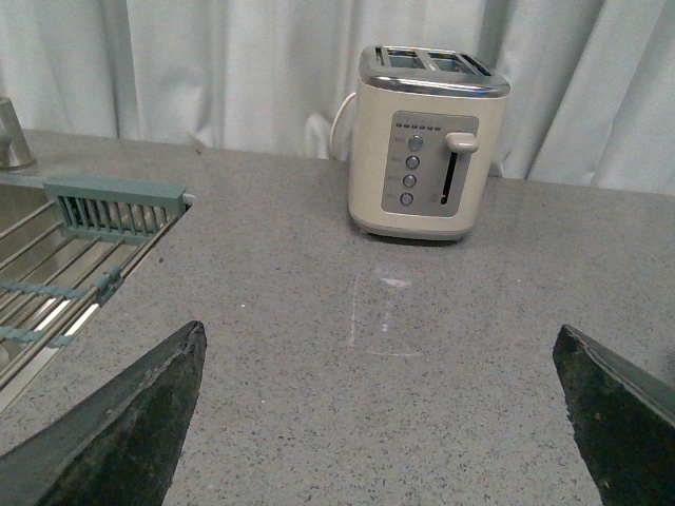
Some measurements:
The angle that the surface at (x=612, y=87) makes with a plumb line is 2°.
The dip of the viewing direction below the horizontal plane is 33°.
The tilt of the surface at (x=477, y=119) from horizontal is 86°.
